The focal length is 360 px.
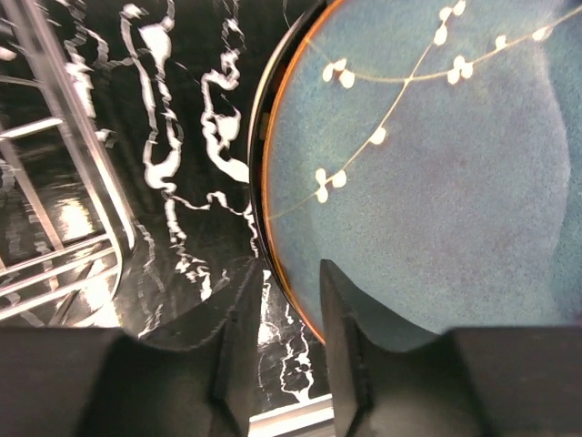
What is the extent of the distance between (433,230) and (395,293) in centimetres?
3.8

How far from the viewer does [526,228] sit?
0.19 m

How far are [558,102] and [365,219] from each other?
11.7 cm

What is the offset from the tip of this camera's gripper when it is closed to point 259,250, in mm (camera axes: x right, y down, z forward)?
(-21, -1, 87)

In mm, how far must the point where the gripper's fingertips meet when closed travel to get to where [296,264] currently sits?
10

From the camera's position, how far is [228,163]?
0.734 ft

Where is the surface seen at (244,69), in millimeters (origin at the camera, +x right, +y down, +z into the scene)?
(-31, -94, 217)

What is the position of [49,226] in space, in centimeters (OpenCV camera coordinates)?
(-14.4, 0.2, 20.7)

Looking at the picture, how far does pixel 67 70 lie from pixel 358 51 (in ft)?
0.53

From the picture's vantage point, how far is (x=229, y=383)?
7.2 cm

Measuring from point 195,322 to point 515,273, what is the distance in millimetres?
182

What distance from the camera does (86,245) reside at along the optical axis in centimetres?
21.3

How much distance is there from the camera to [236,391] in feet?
0.27

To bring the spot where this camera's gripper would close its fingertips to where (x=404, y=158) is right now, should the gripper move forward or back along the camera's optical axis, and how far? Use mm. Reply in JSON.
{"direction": "forward", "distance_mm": 23}

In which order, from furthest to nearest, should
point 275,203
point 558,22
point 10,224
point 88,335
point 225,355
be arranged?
point 10,224 > point 558,22 > point 275,203 > point 225,355 > point 88,335

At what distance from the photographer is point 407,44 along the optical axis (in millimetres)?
157

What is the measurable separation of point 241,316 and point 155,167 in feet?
0.51

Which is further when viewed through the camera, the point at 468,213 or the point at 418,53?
the point at 468,213

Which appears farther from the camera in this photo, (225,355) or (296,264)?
(296,264)

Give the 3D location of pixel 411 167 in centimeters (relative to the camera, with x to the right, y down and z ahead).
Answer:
(5.7, -2.7, 17.4)

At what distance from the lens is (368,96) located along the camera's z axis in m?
0.16

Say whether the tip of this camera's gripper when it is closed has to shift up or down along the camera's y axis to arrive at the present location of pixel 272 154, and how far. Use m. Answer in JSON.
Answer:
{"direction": "up", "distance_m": 0.048}

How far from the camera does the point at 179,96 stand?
21.2cm

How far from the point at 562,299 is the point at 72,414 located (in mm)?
234

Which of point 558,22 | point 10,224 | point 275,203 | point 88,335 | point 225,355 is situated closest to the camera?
point 88,335

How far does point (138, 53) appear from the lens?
204 mm

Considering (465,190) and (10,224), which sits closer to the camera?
(465,190)
